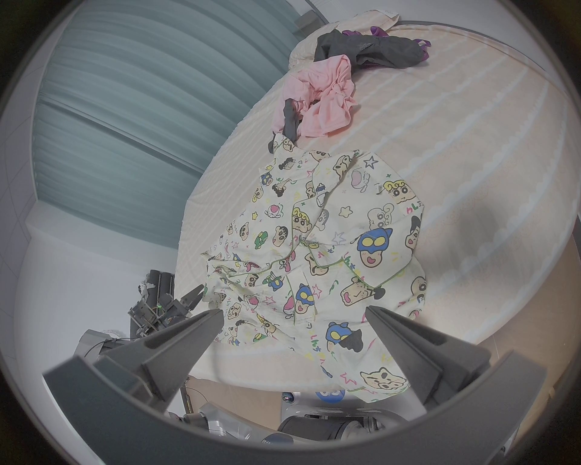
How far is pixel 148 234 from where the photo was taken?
1869 millimetres

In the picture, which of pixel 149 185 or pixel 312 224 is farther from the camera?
pixel 149 185

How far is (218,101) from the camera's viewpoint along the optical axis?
1024 millimetres

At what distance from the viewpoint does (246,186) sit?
20.66 inches

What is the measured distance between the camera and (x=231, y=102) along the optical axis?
42.12 inches

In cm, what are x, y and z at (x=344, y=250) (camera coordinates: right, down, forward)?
(8.1, 2.7, 22.7)

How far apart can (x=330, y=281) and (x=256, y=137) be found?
0.675m

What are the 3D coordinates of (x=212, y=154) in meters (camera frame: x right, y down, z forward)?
(-0.783, -0.796, 1.392)

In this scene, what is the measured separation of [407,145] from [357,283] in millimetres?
238

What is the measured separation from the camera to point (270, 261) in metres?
0.334

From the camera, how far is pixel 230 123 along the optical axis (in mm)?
1218

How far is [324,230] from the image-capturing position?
269mm

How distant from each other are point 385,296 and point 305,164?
301 millimetres

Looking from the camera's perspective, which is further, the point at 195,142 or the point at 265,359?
the point at 195,142

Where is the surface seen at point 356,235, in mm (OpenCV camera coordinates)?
(101, 4, 225)

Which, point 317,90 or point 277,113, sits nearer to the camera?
point 317,90

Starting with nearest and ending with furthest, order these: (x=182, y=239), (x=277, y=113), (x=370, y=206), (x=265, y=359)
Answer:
1. (x=370, y=206)
2. (x=265, y=359)
3. (x=277, y=113)
4. (x=182, y=239)

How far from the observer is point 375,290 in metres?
0.182

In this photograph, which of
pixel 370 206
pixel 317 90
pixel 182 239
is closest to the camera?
pixel 370 206

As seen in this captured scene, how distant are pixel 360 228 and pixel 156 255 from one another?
9.419 ft

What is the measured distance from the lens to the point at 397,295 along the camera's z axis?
0.542ft

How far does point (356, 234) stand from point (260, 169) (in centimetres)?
38.1

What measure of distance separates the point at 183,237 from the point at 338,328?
1.217 m
